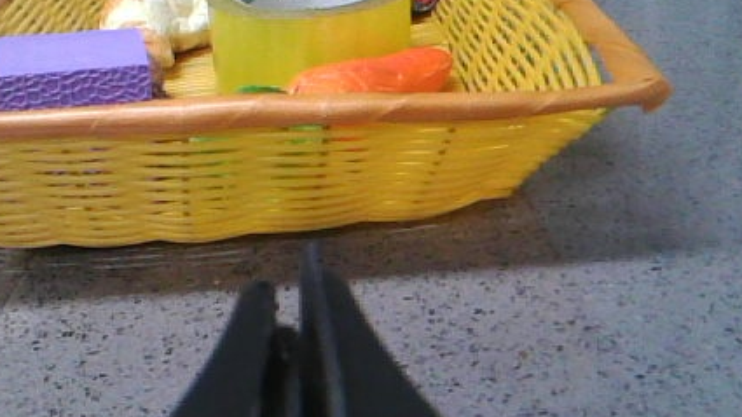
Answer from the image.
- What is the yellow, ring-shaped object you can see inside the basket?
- A roll of tape
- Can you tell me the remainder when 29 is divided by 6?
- The remainder when 29 is divided by 6 is 5.
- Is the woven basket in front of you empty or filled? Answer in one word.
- Filled
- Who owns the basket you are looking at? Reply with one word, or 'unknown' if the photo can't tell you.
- Unknown
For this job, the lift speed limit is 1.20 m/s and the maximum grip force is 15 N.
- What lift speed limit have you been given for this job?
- The lift speed limit is 1.20 m/s.
- How distant is the yellow wicker basket at [217, 166] from the gripper fingertips (mm)? No need to be exact. Answer in JSON.
- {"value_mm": 166}
